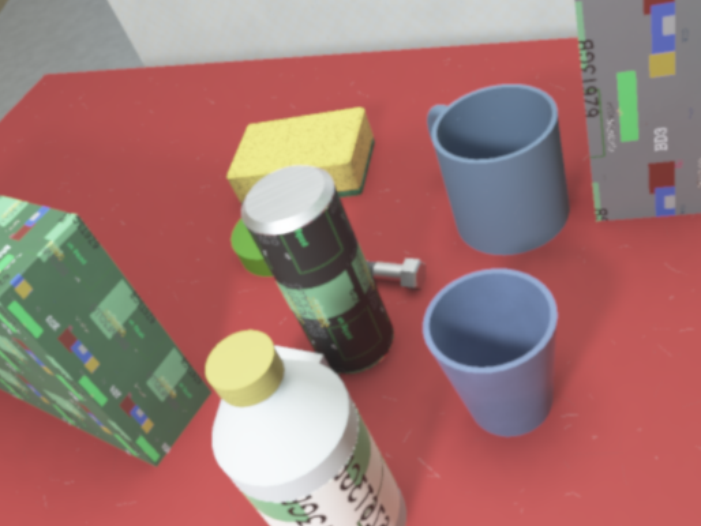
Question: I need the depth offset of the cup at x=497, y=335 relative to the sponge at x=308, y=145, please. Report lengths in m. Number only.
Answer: -0.177

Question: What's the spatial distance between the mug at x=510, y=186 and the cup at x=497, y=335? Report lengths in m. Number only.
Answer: 0.098

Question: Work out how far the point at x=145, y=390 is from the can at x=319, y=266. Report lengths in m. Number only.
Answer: 0.138

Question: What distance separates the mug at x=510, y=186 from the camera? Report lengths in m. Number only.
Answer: 0.469

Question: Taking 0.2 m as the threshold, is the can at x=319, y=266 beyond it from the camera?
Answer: Yep

